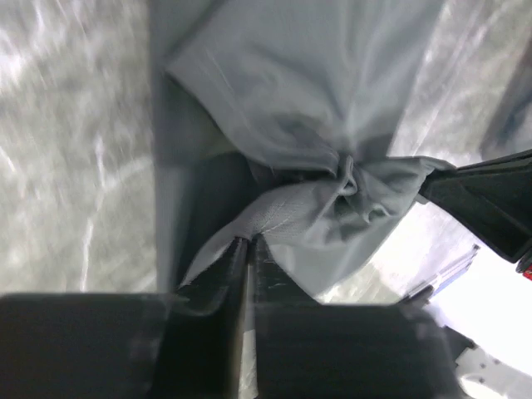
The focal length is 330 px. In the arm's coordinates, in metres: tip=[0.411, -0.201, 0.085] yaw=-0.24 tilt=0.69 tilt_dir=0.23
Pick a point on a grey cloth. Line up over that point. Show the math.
Grey cloth: pixel (303, 81)
Where the gripper would land: (188, 179)
Gap right in the image ≈ 0.079 m
Gap up in the image ≈ 0.049 m
Image right, in the arm's axes = (cos(yaw), sin(yaw)) = (cos(-0.24), sin(-0.24)) = (0.971, -0.238)
Image up, in the arm's axes = (-sin(yaw), cos(yaw)) = (0.238, 0.971)
Move = gap right × image right + gap up × image up = 0.079 × (0.971, -0.238) + 0.049 × (0.238, 0.971) = (0.088, 0.029) m
Goal = tip + move = (0.411, -0.201) + (0.088, 0.029) = (0.499, -0.172) m
Length of the move = √(0.088² + 0.029²) = 0.093 m
Lined up already (within 0.02 m)? 0.093 ≥ 0.02, so no
